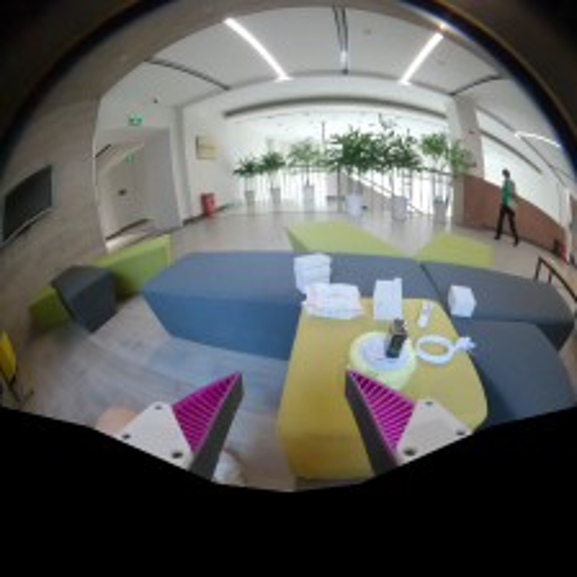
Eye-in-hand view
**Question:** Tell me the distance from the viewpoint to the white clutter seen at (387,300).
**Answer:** Approx. 0.49 meters

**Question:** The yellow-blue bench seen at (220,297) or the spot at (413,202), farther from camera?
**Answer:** The spot at (413,202)

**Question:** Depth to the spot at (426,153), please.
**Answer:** Approx. 3.09 meters

